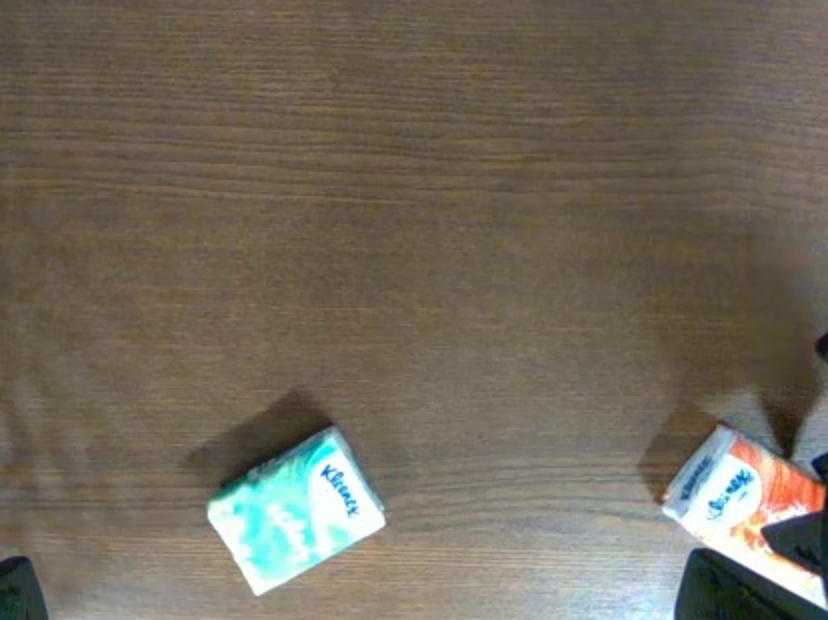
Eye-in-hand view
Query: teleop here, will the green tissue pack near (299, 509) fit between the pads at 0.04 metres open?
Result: No.
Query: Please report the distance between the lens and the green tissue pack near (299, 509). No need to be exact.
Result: 12 inches.
